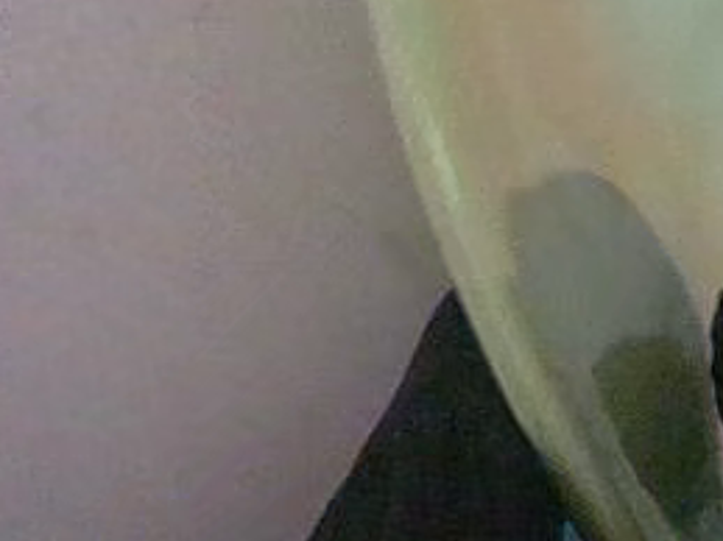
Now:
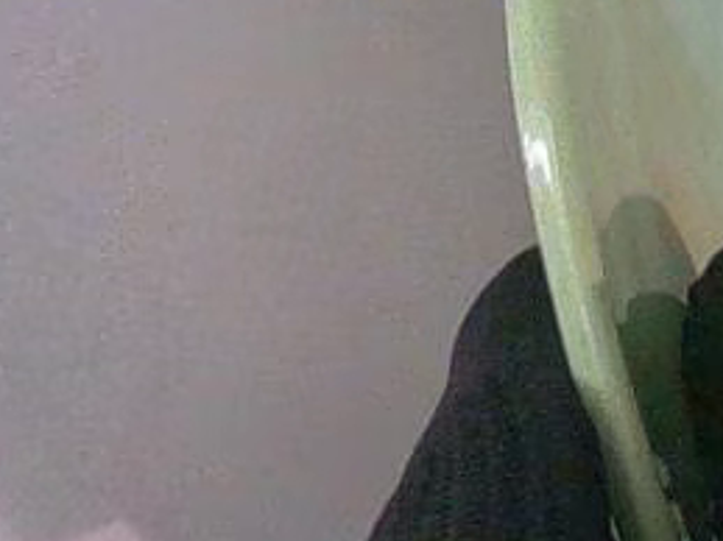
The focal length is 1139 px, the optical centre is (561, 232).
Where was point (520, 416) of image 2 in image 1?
on the gripper
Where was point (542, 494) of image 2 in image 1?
on the gripper
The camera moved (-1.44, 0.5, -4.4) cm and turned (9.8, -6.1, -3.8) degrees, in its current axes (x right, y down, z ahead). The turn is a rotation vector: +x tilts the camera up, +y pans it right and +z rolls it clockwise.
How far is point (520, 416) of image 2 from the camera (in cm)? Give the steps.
Match in image 1: it moves with the camera, so can't triangulate
Depth by eye ≈ 7.1 cm
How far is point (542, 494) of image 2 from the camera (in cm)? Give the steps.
Match in image 1: it moves with the camera, so can't triangulate
Depth by eye ≈ 6.7 cm
